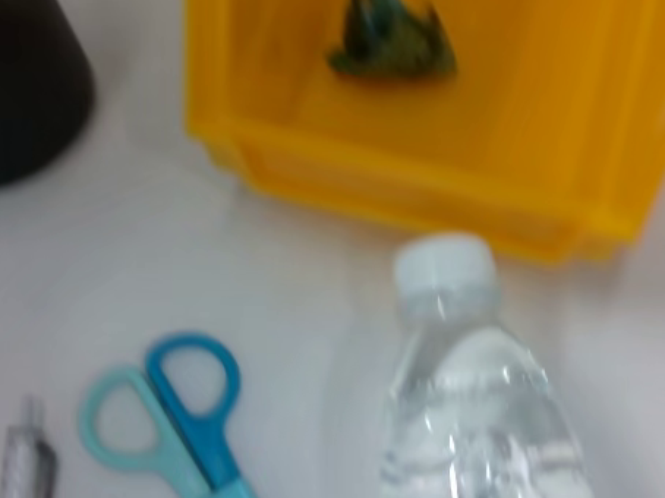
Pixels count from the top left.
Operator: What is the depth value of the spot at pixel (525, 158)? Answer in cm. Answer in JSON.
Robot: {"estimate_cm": 31.2}
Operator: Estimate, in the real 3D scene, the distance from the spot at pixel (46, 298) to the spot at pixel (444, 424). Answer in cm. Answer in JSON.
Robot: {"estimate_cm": 15.0}
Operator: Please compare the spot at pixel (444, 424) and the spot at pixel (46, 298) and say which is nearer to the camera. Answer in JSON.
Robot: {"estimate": "spot at pixel (444, 424)"}
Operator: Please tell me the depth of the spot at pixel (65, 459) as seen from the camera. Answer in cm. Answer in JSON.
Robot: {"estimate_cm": 28.0}
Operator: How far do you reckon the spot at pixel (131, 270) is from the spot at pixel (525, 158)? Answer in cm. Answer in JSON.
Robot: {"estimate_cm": 14.2}
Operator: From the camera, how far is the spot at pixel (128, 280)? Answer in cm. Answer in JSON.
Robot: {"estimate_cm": 30.4}
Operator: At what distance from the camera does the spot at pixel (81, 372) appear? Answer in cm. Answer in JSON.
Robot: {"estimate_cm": 29.1}
